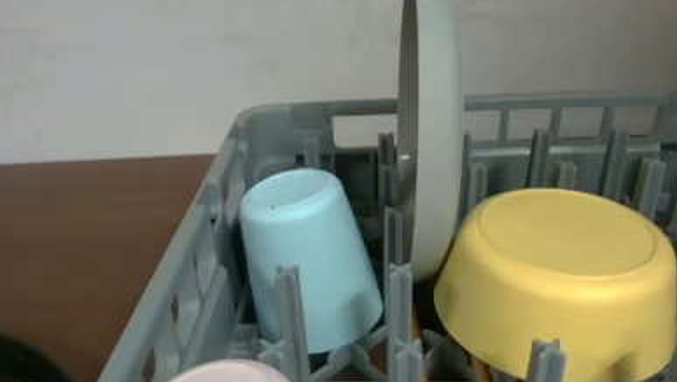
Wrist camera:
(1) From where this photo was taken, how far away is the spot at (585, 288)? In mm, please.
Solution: 241 millimetres
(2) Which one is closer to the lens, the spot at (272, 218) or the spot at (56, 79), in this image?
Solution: the spot at (272, 218)
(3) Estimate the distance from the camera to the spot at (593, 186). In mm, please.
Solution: 464 millimetres
